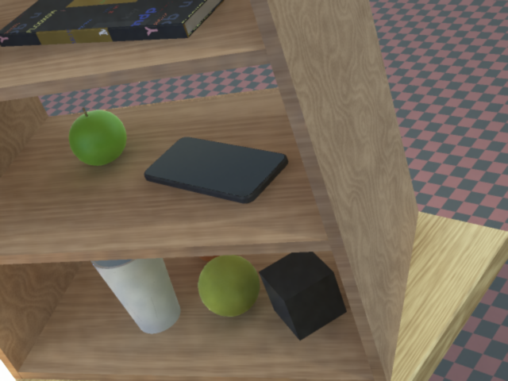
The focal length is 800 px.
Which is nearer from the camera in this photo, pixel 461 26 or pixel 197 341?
pixel 197 341

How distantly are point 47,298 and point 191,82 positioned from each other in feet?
6.340

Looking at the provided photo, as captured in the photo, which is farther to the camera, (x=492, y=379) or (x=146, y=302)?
(x=492, y=379)

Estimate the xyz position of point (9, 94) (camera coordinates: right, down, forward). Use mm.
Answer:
(-194, -77, 636)

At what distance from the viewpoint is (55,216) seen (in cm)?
80.2

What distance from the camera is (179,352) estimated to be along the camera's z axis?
0.854 metres

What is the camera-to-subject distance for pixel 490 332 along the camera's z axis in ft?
5.150

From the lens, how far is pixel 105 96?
2949 mm

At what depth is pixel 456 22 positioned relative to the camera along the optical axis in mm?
2590

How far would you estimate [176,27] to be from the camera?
1.965 feet

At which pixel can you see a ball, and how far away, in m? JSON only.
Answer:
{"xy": [228, 285], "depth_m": 0.831}

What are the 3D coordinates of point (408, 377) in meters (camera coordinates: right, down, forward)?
(0.145, 0.176, 0.753)

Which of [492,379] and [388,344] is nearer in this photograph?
[388,344]

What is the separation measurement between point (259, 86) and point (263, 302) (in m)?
1.834

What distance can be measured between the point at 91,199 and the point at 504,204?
4.188 feet

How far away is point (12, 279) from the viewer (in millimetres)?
909

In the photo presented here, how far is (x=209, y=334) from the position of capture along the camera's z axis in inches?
33.92

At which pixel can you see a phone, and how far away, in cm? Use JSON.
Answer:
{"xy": [217, 169], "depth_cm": 76.5}

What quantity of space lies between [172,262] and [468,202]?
3.590 feet
